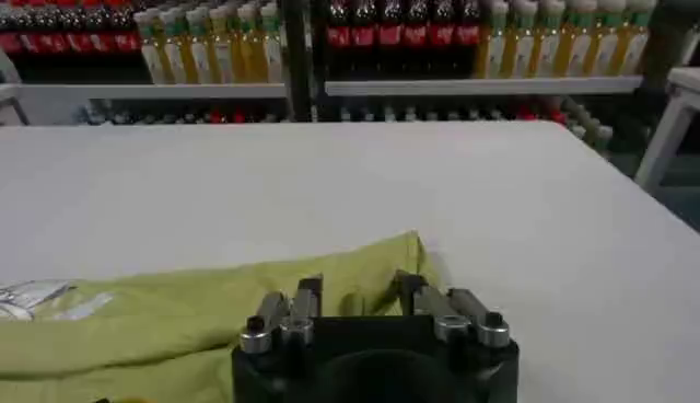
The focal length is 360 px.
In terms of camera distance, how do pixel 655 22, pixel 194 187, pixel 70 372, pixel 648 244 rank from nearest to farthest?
1. pixel 70 372
2. pixel 648 244
3. pixel 194 187
4. pixel 655 22

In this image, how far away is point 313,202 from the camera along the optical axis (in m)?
0.413

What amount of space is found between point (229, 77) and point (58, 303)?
928 millimetres

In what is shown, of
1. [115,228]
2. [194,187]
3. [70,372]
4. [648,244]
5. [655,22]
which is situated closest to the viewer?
[70,372]

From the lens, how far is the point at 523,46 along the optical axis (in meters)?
0.983

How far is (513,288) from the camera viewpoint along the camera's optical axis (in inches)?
11.72

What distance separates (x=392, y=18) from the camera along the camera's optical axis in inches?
38.62

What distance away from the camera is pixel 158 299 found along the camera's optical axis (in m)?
0.288

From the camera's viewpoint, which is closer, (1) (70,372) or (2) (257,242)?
(1) (70,372)

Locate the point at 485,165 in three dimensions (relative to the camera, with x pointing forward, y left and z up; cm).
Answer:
(47.6, -17.2, 5.6)

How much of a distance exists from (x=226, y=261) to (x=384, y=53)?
34.51 inches

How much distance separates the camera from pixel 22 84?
3.616 ft

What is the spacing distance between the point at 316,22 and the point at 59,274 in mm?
878

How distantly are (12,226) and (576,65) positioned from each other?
1233mm

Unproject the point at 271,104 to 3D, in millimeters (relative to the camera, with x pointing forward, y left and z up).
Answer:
(1257, 287, 360)

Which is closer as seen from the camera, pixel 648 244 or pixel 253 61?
pixel 648 244

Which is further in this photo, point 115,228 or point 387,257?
point 115,228

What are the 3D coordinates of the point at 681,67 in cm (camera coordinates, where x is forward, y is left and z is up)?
(88.3, -80.5, 34.6)

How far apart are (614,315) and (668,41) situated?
1.012 m

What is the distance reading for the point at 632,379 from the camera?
0.231 metres

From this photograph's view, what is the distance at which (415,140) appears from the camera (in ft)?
1.795

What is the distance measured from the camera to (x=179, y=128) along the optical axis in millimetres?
603

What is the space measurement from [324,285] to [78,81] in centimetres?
124.6
